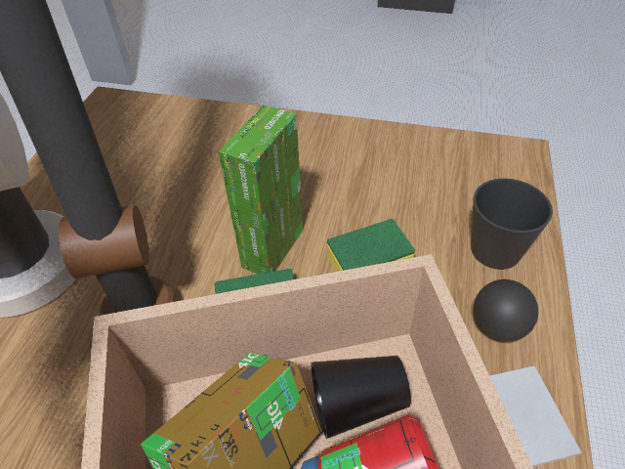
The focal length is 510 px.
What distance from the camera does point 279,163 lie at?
20.98 inches

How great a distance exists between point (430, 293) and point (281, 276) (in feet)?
0.598

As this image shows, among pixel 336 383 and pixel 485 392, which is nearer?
pixel 485 392

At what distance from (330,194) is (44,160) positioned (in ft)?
1.244

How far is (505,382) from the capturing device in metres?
0.508

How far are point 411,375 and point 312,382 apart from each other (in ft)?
0.334

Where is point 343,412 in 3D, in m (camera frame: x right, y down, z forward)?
(0.027, 0.153, 0.441)

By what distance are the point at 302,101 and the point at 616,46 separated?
56.78 inches

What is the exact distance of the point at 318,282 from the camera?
0.457 metres

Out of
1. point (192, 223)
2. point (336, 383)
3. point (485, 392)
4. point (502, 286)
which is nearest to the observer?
point (485, 392)

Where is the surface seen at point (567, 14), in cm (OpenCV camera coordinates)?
(123.4, -106.3, 243.7)

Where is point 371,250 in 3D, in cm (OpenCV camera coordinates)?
(6.9, 1.9, 59.3)

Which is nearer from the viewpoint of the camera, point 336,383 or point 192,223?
point 336,383

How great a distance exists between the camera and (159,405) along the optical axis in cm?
50.8

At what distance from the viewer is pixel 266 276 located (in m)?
0.578

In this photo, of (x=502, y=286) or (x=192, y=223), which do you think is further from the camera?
(x=192, y=223)

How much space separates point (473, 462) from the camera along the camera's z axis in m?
0.426

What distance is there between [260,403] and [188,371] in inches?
5.36

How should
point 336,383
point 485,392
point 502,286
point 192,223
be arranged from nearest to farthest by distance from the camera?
point 485,392, point 336,383, point 502,286, point 192,223

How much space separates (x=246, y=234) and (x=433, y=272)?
21.3 cm

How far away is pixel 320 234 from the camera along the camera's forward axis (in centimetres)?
65.8

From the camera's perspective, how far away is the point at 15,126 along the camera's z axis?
1.798ft

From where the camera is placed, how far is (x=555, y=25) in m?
2.358
